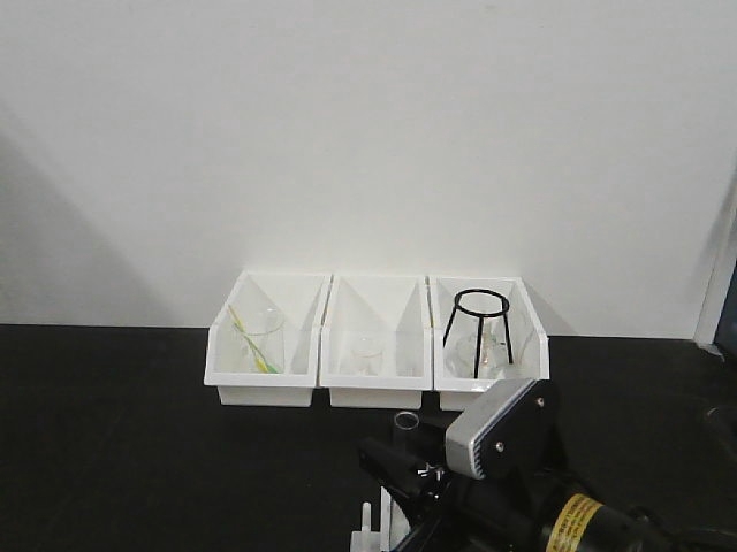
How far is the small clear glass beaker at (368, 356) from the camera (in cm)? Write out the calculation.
Physical size ~ 5.0 cm
Edge pixels: (352, 356), (384, 356)
Size in the image = 384 - 352 = 32 px
Focal length ~ 570 px
Distance from the camera = focal length * physical size / size in the image = 570 * 5.0 / 32 = 89.1 cm
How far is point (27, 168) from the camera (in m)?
0.902
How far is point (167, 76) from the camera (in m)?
0.846
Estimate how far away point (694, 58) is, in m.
0.794
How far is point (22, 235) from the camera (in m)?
0.951
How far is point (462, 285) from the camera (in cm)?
94.2
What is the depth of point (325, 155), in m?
0.880
